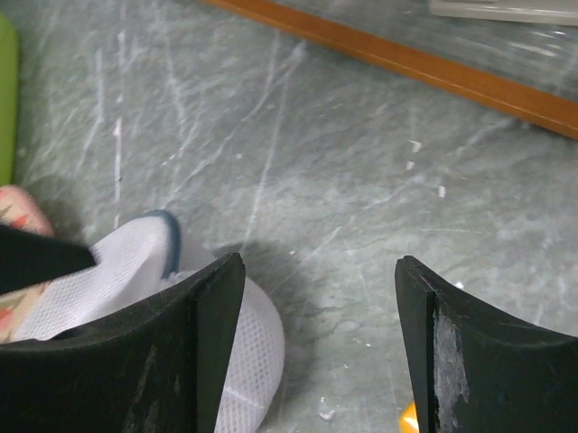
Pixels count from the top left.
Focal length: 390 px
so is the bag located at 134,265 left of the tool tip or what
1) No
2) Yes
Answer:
2
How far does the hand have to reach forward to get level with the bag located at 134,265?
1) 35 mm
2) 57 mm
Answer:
2
